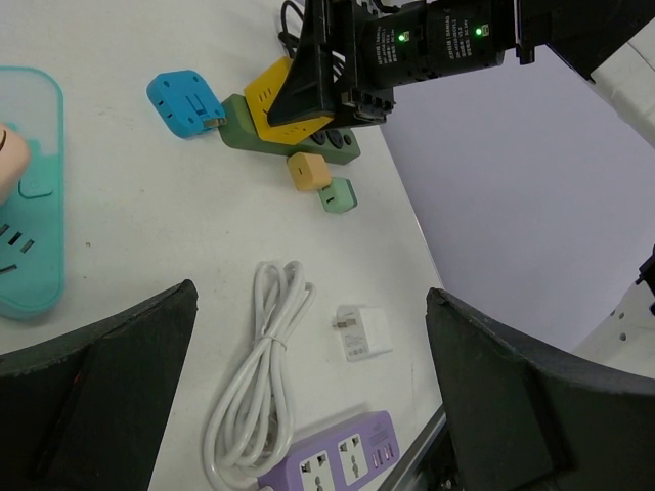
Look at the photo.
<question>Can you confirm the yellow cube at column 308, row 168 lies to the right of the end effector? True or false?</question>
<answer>False.</answer>
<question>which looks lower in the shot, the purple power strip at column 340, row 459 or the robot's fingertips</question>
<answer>The purple power strip at column 340, row 459.</answer>
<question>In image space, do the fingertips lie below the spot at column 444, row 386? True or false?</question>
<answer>False.</answer>
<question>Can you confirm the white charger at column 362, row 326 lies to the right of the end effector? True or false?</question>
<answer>True.</answer>
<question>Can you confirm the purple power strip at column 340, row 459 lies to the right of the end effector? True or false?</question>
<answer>True.</answer>
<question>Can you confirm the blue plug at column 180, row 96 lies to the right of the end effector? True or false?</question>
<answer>False.</answer>
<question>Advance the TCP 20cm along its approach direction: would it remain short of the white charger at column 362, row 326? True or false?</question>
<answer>False.</answer>
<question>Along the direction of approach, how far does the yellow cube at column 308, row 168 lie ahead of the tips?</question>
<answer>28.6cm.</answer>
